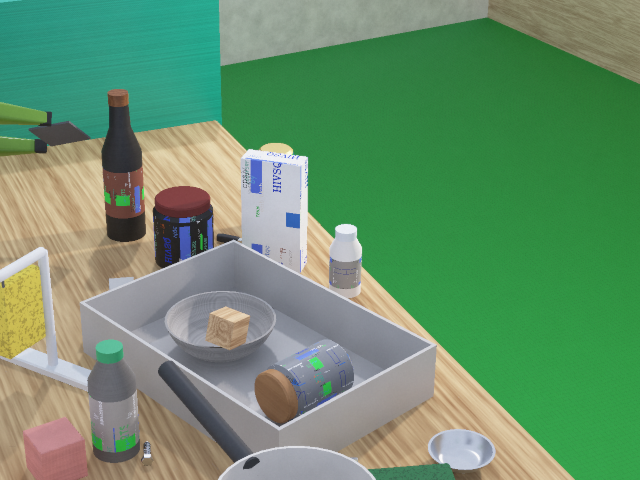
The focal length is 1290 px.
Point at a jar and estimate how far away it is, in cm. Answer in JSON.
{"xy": [182, 224], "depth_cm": 183.3}
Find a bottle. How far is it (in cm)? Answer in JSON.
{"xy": [113, 405], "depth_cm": 144.0}
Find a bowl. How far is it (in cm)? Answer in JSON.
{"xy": [461, 450], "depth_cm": 149.9}
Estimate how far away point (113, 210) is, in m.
1.943
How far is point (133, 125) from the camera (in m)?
2.341
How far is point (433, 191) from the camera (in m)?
4.268
